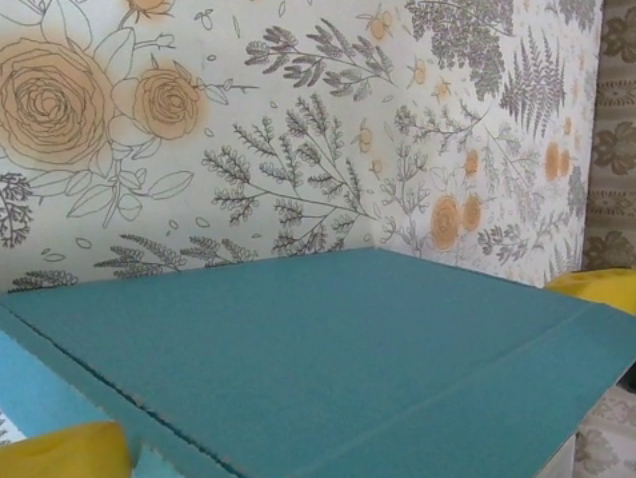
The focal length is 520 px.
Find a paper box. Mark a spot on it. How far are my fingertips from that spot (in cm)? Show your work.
Where the fingertips would meet: pixel (385, 440), depth ≈ 9.4 cm
Paper box: pixel (331, 383), depth ≈ 12.6 cm
Ahead = object depth - fingertip depth = 12.6 - 9.4 = 3.2 cm
Right of the fingertips ≈ -1.2 cm
Down from the fingertips ≈ -0.2 cm
Straight-line distance = √(ahead² + right² + down²) = √(3.2² + (-1.2)² + (-0.2)²) = 3.4 cm
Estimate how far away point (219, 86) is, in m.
0.215
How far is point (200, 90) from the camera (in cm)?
20.8
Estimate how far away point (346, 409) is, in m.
0.115
